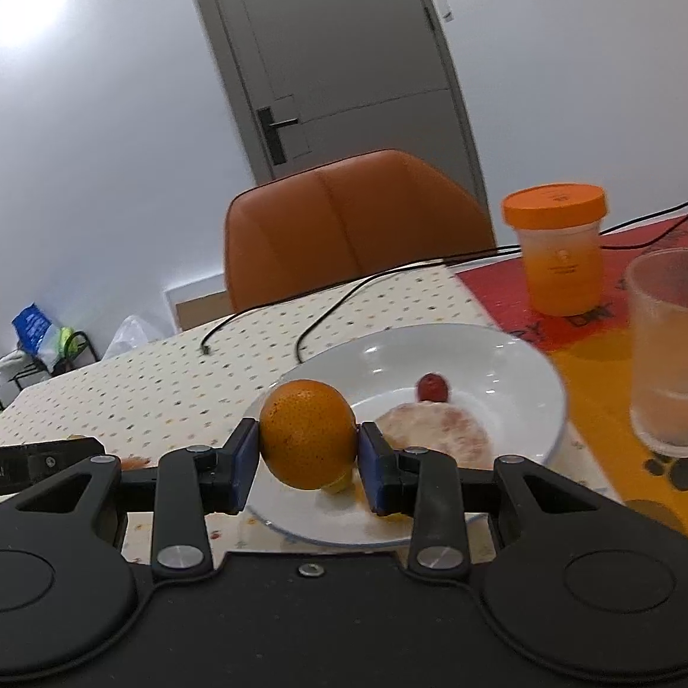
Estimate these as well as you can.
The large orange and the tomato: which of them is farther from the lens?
The tomato is the farther one.
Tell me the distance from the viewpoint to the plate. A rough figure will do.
0.28 m from the camera.
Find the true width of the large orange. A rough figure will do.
0.03 m wide.
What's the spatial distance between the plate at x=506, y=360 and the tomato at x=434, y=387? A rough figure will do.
~0.05 m
